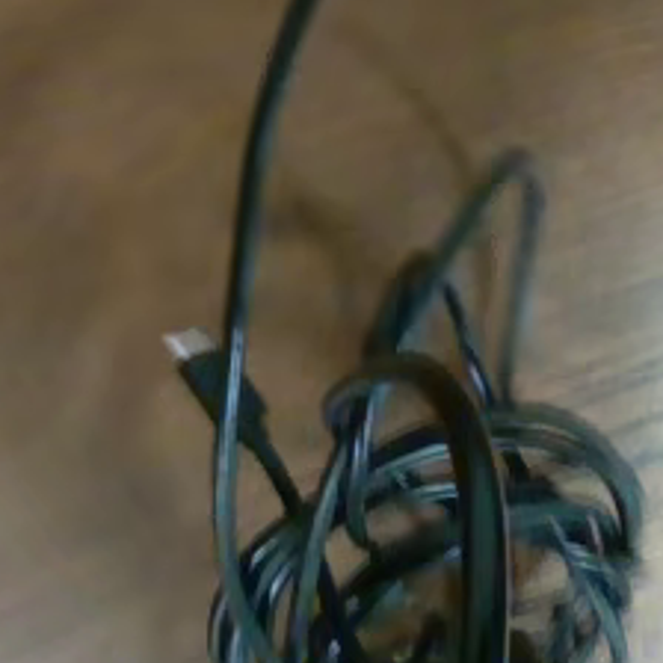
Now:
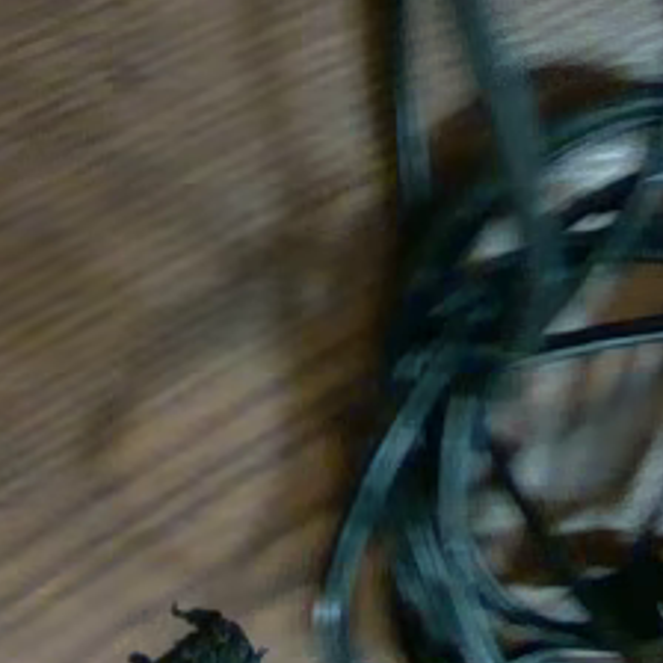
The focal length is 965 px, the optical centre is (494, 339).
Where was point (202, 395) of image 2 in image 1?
[556, 374]
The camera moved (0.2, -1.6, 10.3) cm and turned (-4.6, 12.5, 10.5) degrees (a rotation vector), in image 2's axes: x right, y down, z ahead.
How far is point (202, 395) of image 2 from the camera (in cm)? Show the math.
Match in image 1: (556, 374)
Lens distortion: small
Without the rotation = (556, 374) rotated by (4.6, -12.5, -10.5) degrees = (344, 304)
Parallax in x = 344 - 202 = 142 px
Pixels from centre = 344 - 494 = -150 px
Depth = (focal length * move right - pixels from centre * move ahead) / parallax = (965 * 0.2 - (-150) * 10.3) / 142 = (193 - (-1545)) / 142 = 1738 / 142 = 12.2 cm
